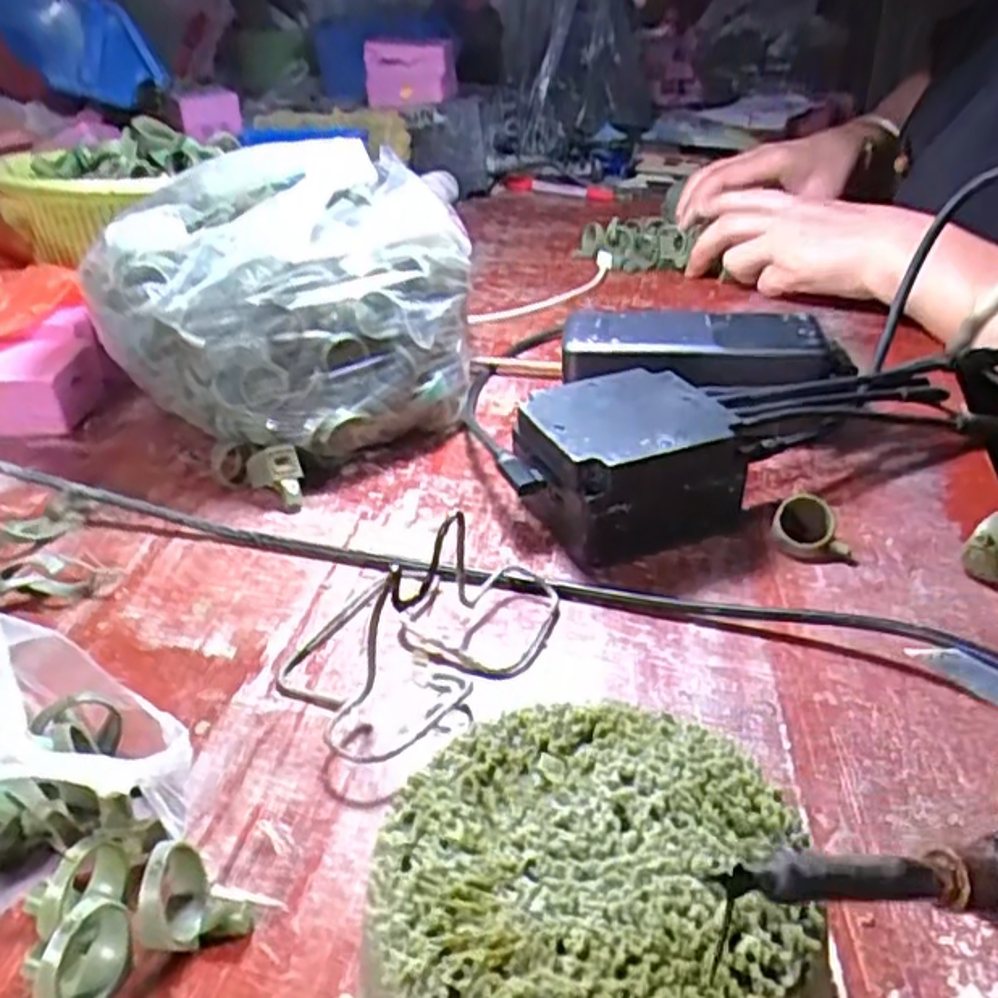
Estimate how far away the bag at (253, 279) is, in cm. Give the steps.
Edge pixels: (82, 289), (470, 289)
Real span ≈ 20.8 cm
Span in the image = 470 - 82 = 388 px
Focal length ≈ 900 px
Distance = focal length · real span / span in the image = 900 · 20.8 / 388 = 48.2 cm
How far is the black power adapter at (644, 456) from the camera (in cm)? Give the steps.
Edge pixels: (514, 452), (744, 453)
Real span ≈ 10.0 cm
Span in the image = √((744 - 514)² + (453 - 452)²) = 230 px
Distance = focal length · real span / span in the image = 900 · 10.0 / 230 = 39.1 cm
